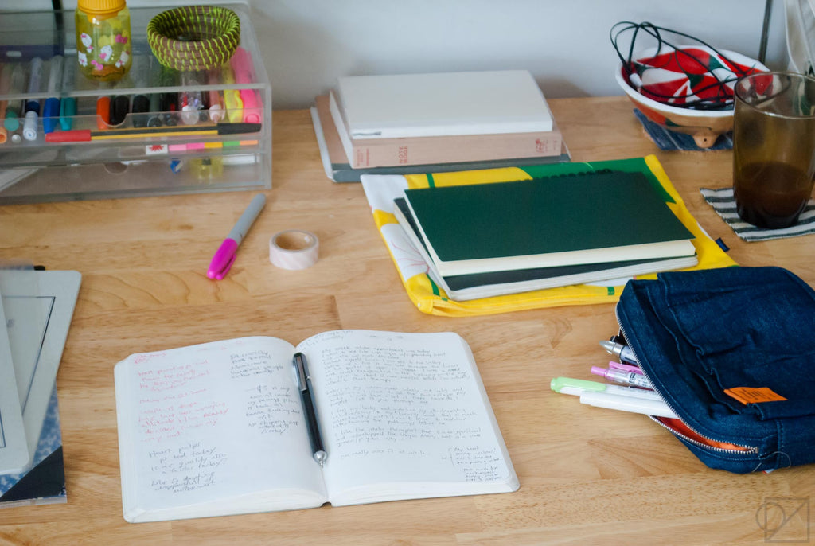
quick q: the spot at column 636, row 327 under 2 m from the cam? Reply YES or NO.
YES
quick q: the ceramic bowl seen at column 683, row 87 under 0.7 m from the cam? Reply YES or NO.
NO
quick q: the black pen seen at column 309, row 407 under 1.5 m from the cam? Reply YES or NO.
YES
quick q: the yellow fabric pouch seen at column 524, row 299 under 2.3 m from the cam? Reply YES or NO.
YES
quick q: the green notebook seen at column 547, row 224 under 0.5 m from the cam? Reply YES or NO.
NO
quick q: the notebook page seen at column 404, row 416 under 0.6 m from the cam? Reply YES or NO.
NO
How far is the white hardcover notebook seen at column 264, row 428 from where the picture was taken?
0.938 m
